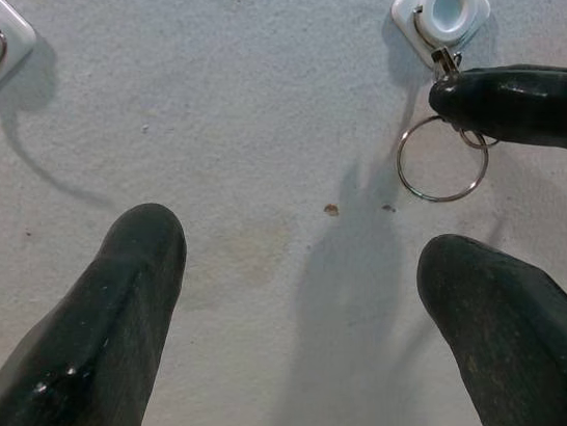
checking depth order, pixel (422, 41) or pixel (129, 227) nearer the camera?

Pixel (129, 227), I think.

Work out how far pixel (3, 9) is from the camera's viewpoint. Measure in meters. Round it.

0.17 m from the camera.

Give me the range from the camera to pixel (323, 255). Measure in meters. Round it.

The camera is 0.25 m from pixel (323, 255).

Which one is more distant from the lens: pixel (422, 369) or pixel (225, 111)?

Pixel (422, 369).

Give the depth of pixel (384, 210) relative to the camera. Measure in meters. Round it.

About 0.25 m from the camera.

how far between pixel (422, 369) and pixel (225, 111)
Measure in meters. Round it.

It's about 0.22 m.

